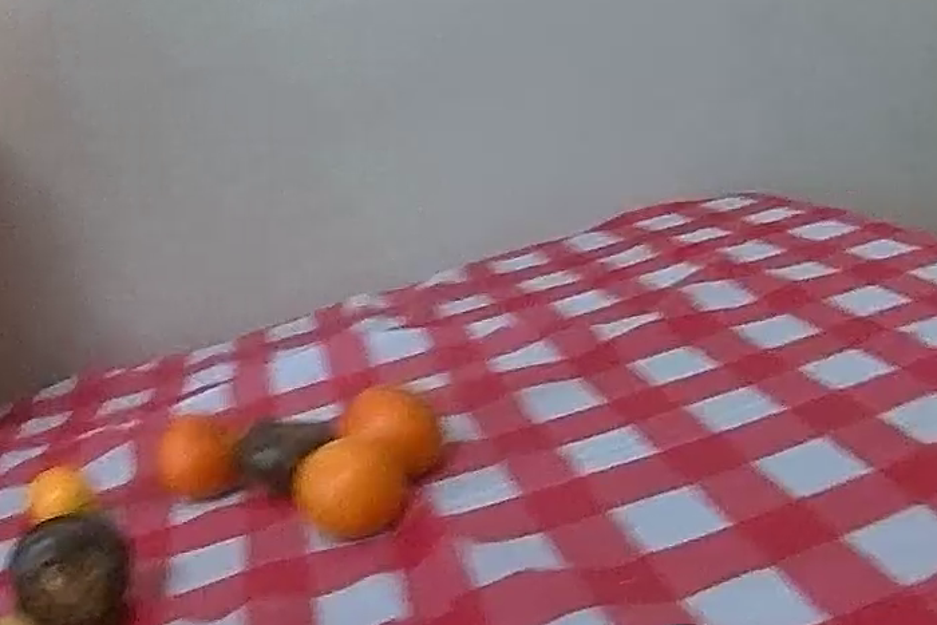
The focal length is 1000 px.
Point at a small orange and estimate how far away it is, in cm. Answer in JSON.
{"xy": [350, 489], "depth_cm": 36.3}
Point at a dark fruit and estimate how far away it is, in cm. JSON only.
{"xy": [67, 566], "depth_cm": 34.5}
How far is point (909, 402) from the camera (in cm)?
33.7
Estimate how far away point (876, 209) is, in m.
0.732
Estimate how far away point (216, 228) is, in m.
0.698
